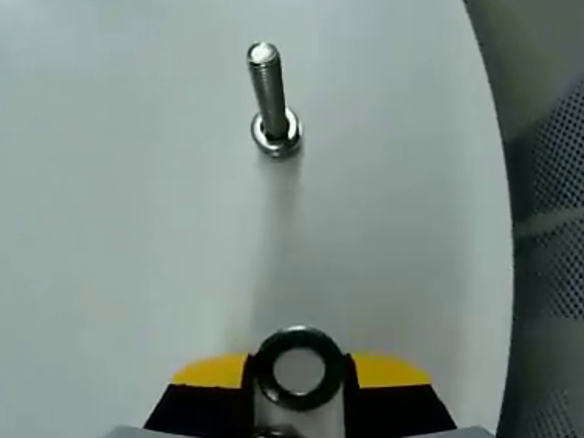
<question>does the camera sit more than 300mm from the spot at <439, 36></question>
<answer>no</answer>
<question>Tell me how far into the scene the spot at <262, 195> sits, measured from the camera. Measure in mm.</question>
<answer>142</answer>
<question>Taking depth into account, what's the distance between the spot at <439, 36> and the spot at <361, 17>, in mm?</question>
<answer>47</answer>
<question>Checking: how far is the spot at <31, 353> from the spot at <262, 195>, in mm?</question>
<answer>162</answer>
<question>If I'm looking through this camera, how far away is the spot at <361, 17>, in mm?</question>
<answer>158</answer>
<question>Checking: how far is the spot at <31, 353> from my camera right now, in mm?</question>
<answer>131</answer>
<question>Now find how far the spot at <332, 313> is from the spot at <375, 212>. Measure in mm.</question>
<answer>47</answer>
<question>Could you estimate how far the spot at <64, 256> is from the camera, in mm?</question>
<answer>140</answer>
